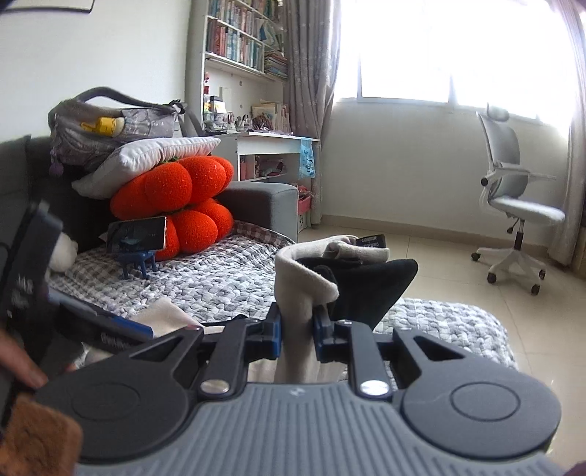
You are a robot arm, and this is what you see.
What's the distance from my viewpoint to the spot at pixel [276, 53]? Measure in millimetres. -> 1814 millimetres
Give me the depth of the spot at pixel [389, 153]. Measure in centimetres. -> 199.5 centimetres
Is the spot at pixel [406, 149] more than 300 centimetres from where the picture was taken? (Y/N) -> N
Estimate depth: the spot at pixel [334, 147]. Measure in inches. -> 85.3 inches
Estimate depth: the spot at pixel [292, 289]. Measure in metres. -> 0.112 metres
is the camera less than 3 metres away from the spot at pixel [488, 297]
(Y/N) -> Y
